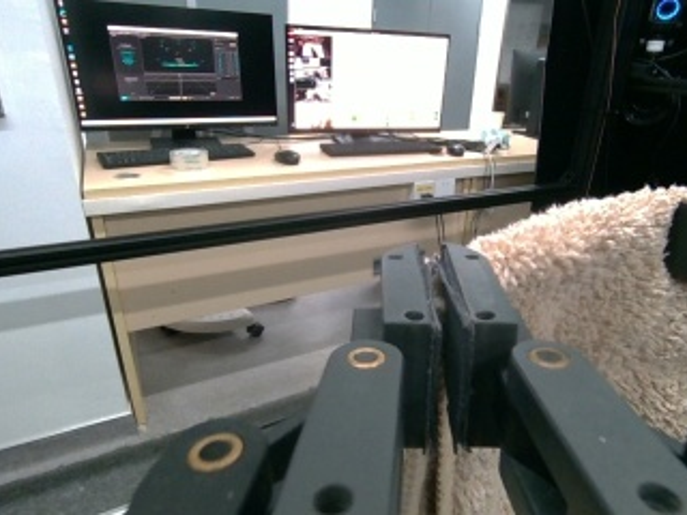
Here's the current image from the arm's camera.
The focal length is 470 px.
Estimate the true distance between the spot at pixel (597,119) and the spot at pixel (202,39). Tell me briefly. 1.24 metres or so.
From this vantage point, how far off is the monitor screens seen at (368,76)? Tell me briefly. Approximately 1.70 metres.
